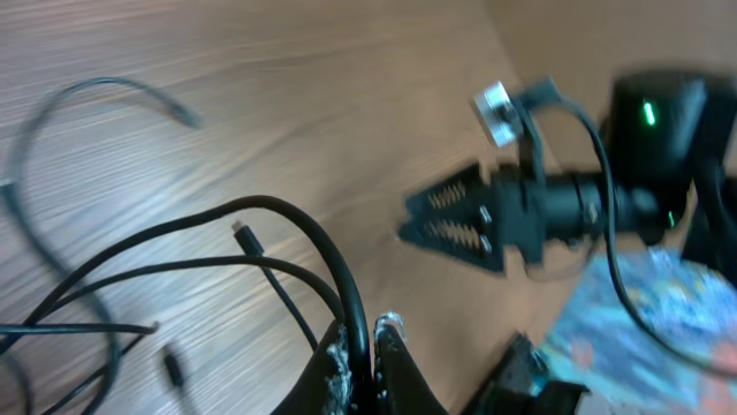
I need to know: is the point at [138, 110] over 10 inches from the camera? -> Yes.
Give the depth of the point at [104, 95] relative to the camera. In inches, please. -> 15.0
Which one is closer up, the point at [716, 44] or the point at [92, 300]? -> point at [92, 300]
distance from camera to the point at [257, 140]? In inches, please. -> 18.5
If I'm looking through this camera, how far away is the point at [682, 337]? In inches, please. -> 35.0
